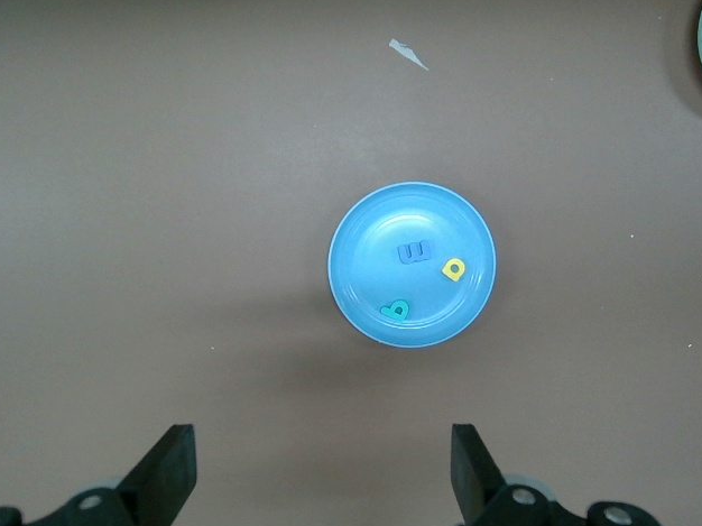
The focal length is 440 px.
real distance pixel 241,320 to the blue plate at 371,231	19.6 centimetres
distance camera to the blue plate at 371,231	52.5 centimetres
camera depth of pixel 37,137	51.7 centimetres
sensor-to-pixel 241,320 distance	54.3 centimetres
